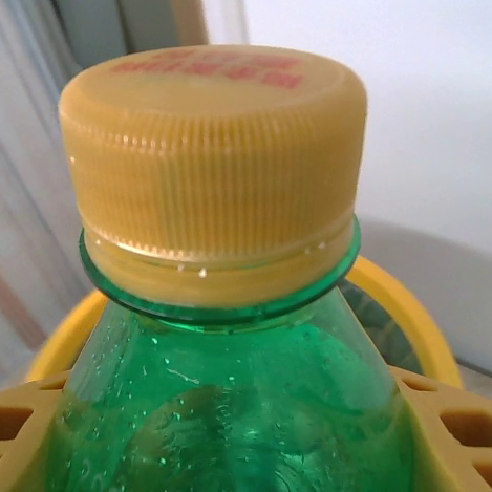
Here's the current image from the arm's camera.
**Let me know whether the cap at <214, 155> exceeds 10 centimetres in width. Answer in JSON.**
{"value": false}

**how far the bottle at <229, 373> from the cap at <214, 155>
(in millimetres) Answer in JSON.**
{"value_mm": 32}

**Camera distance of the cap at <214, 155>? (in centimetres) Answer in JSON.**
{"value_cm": 5.0}

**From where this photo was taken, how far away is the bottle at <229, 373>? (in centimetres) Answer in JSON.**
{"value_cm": 6.1}

